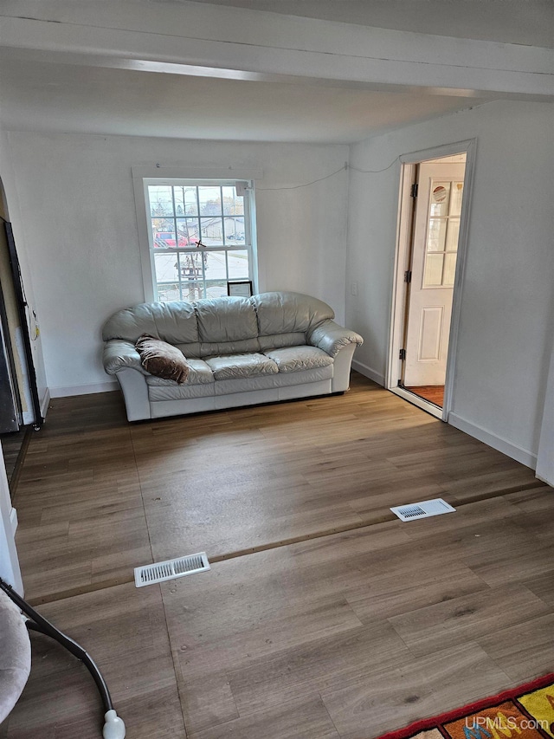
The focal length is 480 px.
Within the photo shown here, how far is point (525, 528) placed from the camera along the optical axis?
2.55 meters

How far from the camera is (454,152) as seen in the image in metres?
3.61

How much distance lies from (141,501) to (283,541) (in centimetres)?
95

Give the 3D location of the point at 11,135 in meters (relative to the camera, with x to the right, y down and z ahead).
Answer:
(-2.29, -2.02, 4.11)

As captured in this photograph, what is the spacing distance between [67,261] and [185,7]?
3.17 metres

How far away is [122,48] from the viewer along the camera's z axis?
179 centimetres

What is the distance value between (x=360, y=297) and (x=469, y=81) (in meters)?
3.00

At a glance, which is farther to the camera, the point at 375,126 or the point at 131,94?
the point at 375,126

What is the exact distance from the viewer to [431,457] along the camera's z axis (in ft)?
11.0

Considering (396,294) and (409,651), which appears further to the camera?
(396,294)

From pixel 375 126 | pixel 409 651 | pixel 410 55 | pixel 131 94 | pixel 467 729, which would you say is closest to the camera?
pixel 467 729

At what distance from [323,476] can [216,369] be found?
58.9 inches

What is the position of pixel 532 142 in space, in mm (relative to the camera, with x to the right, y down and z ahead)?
(1591, -1410, 2957)

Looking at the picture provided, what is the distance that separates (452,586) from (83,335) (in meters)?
3.96

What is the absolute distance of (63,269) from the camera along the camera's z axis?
14.8 feet

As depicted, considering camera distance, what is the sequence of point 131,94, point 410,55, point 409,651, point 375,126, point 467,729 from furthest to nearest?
point 375,126
point 131,94
point 410,55
point 409,651
point 467,729

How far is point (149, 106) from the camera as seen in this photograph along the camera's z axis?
10.8ft

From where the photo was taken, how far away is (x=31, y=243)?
4387 mm

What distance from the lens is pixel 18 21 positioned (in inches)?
65.9

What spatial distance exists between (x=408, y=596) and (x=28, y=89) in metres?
3.50

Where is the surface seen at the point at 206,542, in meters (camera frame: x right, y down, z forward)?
(-0.37, 0.91, 2.49)

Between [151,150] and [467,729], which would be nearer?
[467,729]

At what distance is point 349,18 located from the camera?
1992mm
